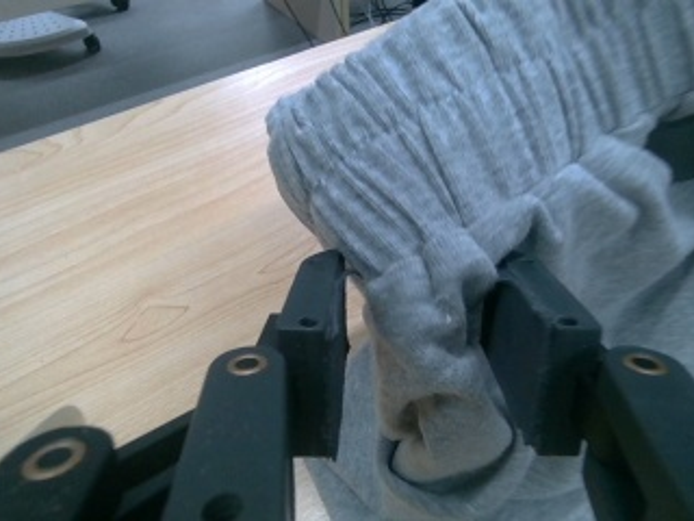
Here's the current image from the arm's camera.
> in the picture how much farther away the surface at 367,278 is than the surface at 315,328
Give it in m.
0.023 m
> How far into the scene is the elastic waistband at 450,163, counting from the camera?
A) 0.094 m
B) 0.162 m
A
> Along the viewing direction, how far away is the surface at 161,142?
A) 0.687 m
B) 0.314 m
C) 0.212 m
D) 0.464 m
B
